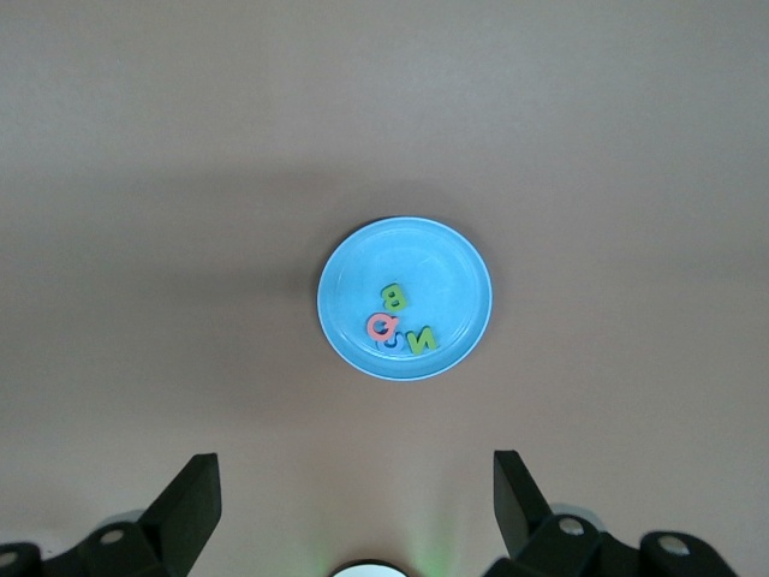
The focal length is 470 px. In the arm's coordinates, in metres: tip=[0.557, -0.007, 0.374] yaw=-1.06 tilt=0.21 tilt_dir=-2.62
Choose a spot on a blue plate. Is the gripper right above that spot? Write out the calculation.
Blue plate: pixel (445, 277)
Where the gripper would land: (373, 236)
Offset right in the picture ≈ 0.082 m
Offset up in the picture ≈ -0.050 m
Picture right, in the arm's axes = (cos(yaw), sin(yaw)) = (cos(-1.06), sin(-1.06)) = (0.489, -0.872)
Picture up, in the arm's axes = (-sin(yaw), cos(yaw)) = (0.872, 0.489)
Move = offset right × picture right + offset up × picture up = 0.082 × (0.489, -0.872) + (-0.050) × (0.872, 0.489) = (-0.004, -0.096) m
New position = tip + move = (0.557, -0.007) + (-0.004, -0.096) = (0.553, -0.103) m
Length of the move = √((-0.004)² + (-0.096)²) = 0.096 m
Lined up (within 0.02 m)? 0.096 ≥ 0.02, so no
